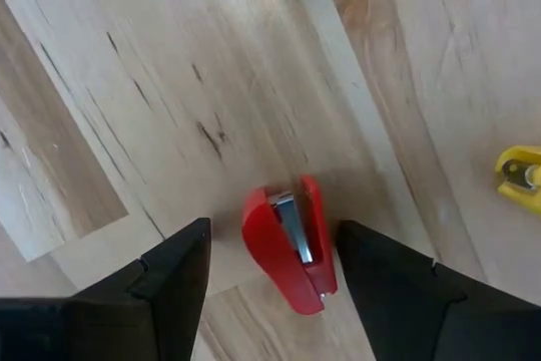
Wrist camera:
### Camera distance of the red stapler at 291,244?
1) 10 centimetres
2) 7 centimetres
1

